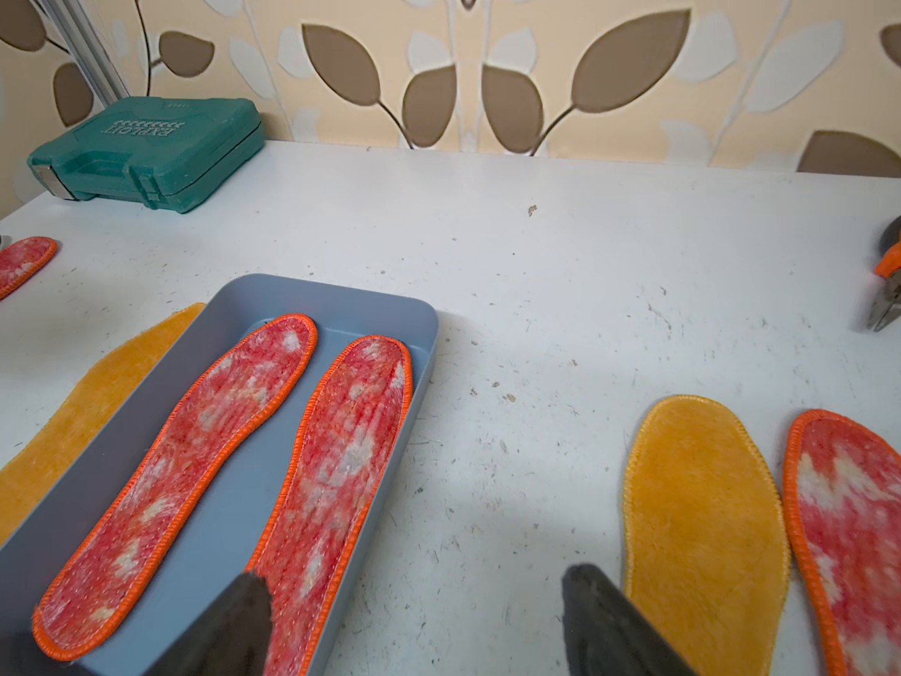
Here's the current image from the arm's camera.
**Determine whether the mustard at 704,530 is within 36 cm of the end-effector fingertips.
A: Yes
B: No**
A

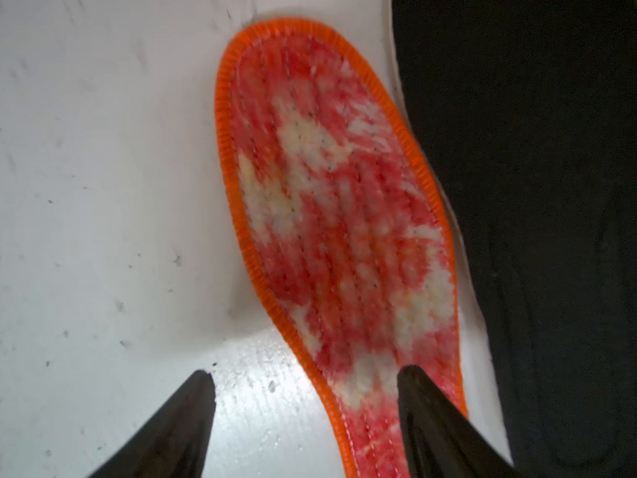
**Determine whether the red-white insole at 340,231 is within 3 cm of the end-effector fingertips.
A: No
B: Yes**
A

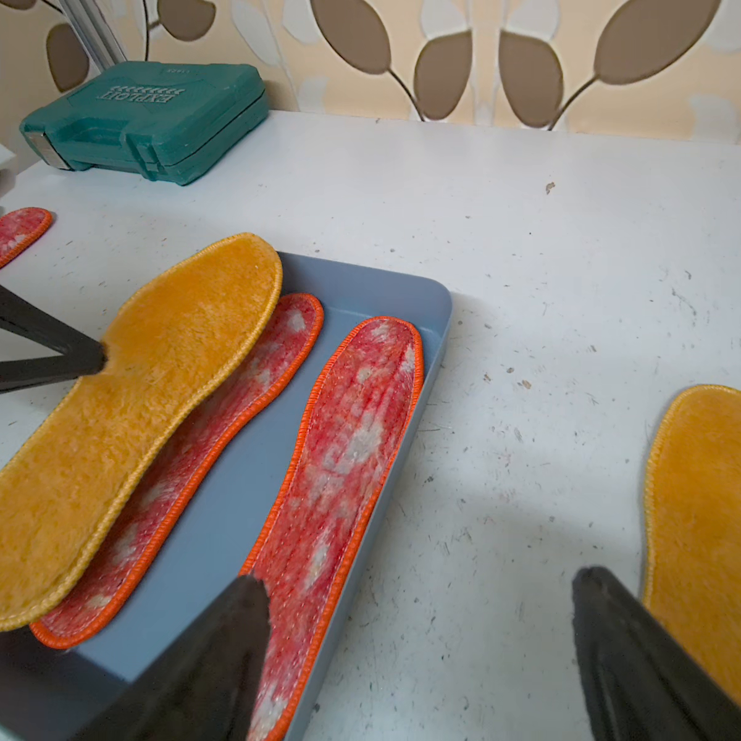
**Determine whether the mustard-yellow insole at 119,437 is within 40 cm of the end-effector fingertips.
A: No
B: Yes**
B

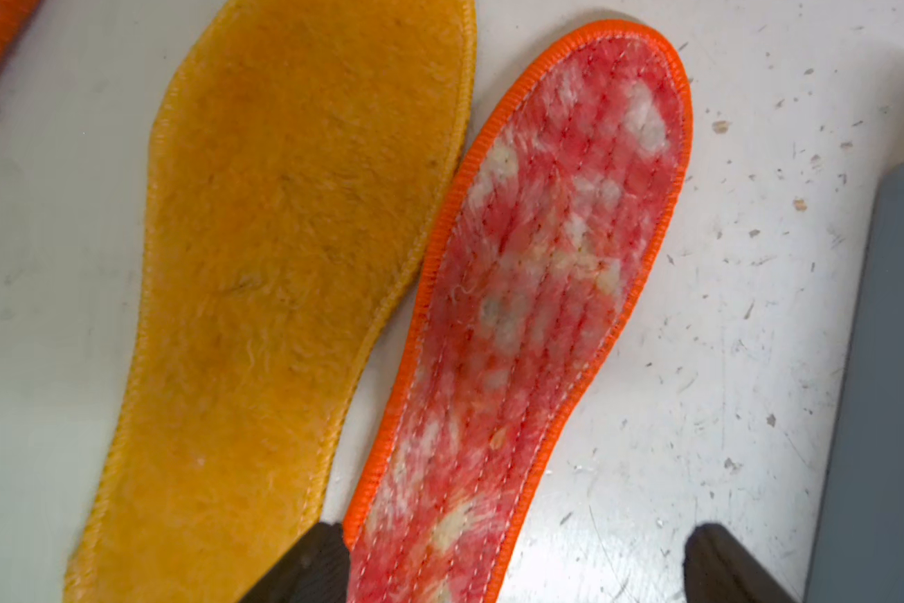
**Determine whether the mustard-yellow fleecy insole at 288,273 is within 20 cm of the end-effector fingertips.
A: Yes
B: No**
A

